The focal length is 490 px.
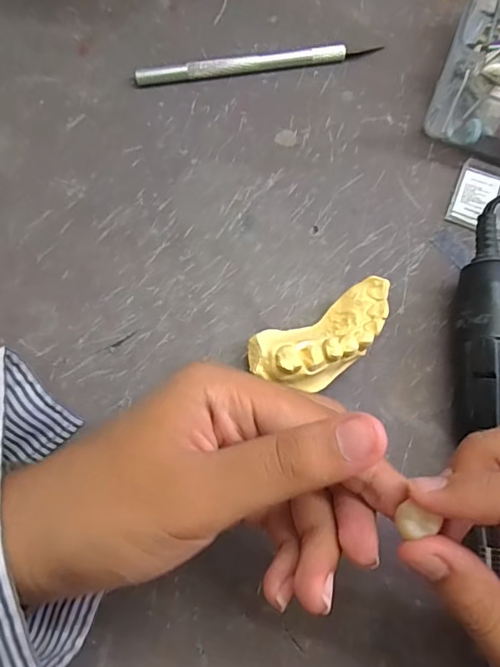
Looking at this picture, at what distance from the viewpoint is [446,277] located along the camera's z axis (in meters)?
0.242

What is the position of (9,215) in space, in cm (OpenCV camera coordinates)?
(-12.2, -6.0, 24.6)

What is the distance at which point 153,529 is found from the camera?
130 millimetres

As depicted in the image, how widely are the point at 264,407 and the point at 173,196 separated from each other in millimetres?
143

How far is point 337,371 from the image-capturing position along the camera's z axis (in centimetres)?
21.9

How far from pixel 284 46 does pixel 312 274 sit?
138 millimetres

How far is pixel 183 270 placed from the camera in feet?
0.795

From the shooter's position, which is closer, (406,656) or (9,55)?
(406,656)

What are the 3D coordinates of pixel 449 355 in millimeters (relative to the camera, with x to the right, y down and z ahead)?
(95, 10, 232)

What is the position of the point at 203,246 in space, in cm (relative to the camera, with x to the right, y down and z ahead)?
(-2.4, -4.4, 24.5)

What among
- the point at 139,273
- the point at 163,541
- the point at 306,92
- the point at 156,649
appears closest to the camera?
the point at 163,541

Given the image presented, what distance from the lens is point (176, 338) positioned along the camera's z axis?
234 millimetres

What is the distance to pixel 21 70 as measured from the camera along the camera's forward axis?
10.48 inches

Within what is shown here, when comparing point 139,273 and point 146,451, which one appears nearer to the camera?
point 146,451

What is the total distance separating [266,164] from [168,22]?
0.106 m

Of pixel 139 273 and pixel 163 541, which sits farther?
pixel 139 273

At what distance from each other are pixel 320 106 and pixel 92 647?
11.10 inches

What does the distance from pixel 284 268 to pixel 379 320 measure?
0.056 m

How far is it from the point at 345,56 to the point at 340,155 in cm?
5.9

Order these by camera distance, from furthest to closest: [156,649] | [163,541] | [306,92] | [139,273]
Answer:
1. [306,92]
2. [139,273]
3. [156,649]
4. [163,541]

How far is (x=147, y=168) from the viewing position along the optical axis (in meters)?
0.256

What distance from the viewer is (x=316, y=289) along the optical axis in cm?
24.1

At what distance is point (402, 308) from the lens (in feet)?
0.783
